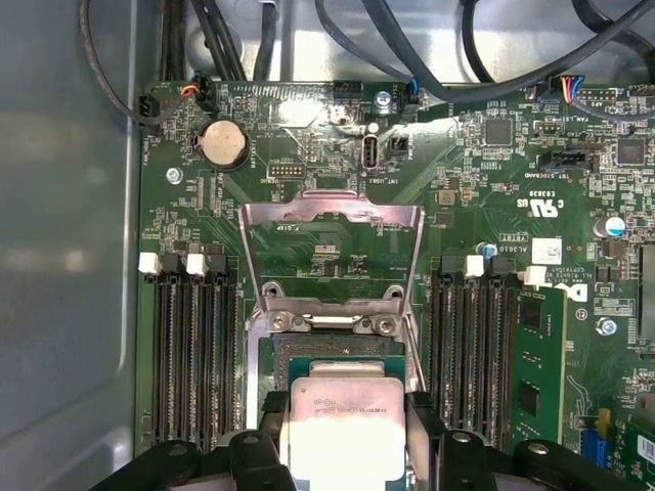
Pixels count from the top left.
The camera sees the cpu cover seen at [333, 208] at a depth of 18.2 cm.
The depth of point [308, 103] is 18.4 cm.
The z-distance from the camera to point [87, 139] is 15.2 cm.
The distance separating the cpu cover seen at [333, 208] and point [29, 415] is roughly 13.2 cm.
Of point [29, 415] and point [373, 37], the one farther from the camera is point [373, 37].
